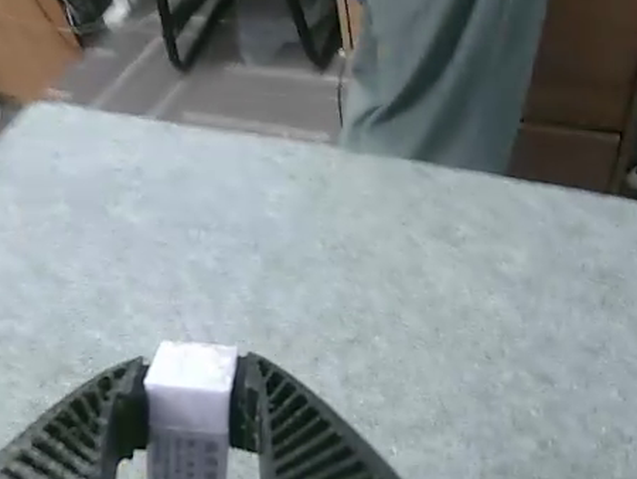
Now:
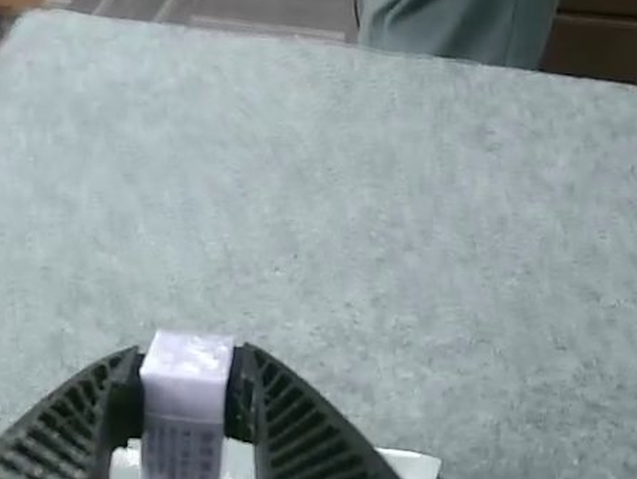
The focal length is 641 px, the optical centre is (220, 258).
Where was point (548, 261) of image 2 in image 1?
[506, 349]
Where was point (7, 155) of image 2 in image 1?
[2, 232]
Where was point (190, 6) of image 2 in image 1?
[184, 104]
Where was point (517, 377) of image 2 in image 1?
[478, 459]
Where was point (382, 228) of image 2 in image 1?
[354, 313]
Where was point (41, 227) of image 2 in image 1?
[30, 301]
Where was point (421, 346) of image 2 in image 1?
[388, 426]
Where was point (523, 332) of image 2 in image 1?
[483, 415]
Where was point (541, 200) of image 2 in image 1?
[499, 292]
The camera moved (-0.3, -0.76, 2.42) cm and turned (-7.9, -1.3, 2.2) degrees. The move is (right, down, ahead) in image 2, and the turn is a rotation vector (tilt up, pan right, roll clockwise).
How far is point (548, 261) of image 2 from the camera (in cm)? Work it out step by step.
Same point in image 1: (506, 349)
Lens distortion: small
Without the rotation = (506, 349) rotated by (7.9, 1.3, -2.2) degrees = (523, 249)
Shift in x = 523 − 548 = -25 px
Pixels from centre = 523 − 220 = 303 px
Depth = (focal length × move right − pixels from centre × move ahead) ÷ shift = (641 × (-0.3) − 303 × 2.42) ÷ (-25) = (-192.3 − 733.26) ÷ (-25) = -925.56 ÷ (-25) = 37.0 cm
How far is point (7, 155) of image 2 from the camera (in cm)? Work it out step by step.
Same point in image 1: (2, 232)
Lens distortion: small
Without the rotation = (2, 232) rotated by (7.9, 1.3, -2.2) degrees = (13, 151)
Shift in x = 13 − 7 = 6 px, too small to triangulate
Estimated depth ≈ 57.0 cm
